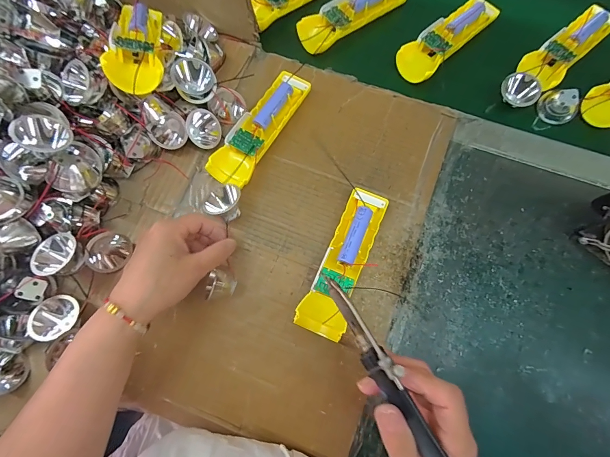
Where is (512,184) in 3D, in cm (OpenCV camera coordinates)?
(23.8, -5.1, 36.2)

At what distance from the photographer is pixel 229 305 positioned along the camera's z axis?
34.1 centimetres

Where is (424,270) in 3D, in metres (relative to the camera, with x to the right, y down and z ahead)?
(0.133, 0.047, 0.349)

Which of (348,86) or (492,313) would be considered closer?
(492,313)

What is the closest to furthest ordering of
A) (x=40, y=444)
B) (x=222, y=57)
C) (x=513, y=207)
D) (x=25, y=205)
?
(x=40, y=444) < (x=25, y=205) < (x=513, y=207) < (x=222, y=57)

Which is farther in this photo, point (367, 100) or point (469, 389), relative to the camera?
point (367, 100)

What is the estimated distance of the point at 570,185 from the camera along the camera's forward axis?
0.349 m

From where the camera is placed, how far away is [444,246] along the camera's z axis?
354mm

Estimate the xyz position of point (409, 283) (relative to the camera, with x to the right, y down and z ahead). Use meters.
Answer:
(0.114, 0.060, 0.346)

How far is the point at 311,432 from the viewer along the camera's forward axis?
30.6 centimetres

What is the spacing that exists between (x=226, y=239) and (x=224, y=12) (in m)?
0.269

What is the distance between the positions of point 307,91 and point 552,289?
350mm

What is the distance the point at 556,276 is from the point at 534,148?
14.8 centimetres

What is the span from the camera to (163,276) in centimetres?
26.6

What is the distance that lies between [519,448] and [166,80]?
0.516 m

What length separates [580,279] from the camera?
330mm

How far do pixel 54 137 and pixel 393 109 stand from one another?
351 mm

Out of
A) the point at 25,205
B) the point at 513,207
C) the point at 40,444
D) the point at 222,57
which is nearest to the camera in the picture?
the point at 40,444

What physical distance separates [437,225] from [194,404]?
0.321 metres

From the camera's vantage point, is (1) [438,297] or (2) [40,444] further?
(1) [438,297]

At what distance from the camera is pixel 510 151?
36.9 cm

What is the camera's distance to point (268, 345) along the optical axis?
0.333 m

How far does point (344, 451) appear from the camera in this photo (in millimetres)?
304
